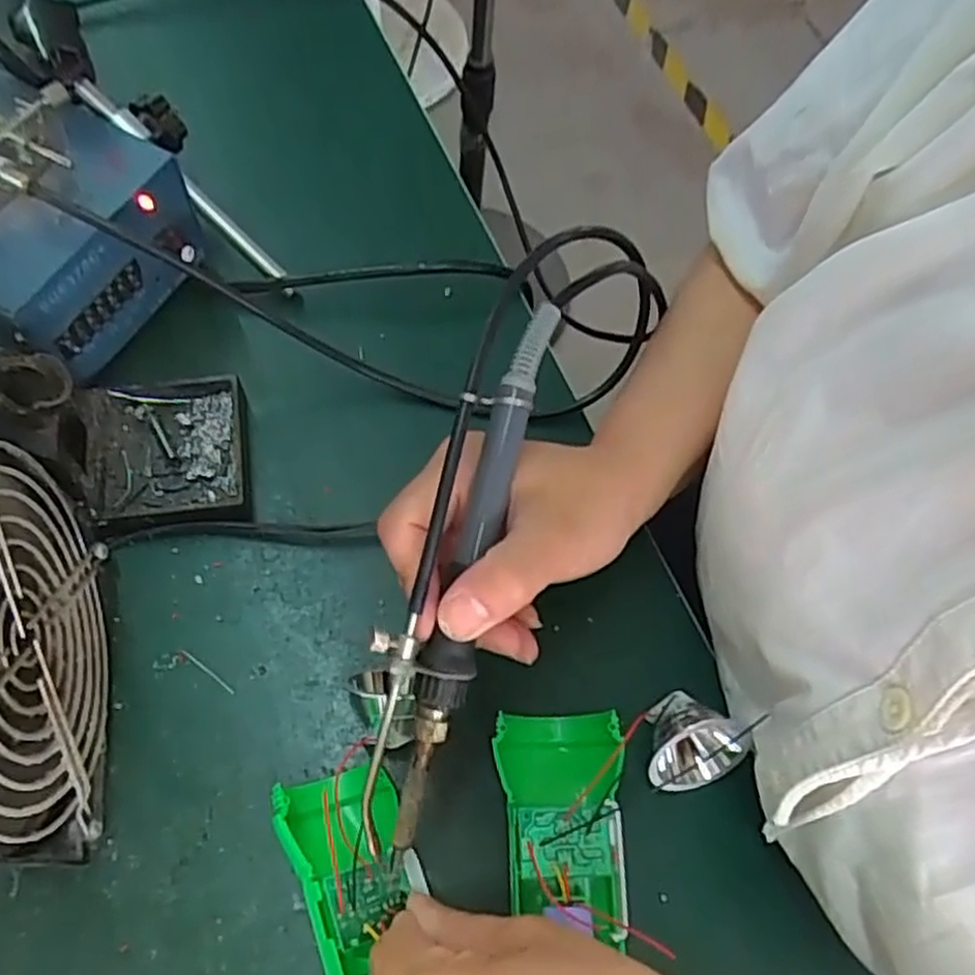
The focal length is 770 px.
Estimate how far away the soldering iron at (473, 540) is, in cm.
27.4
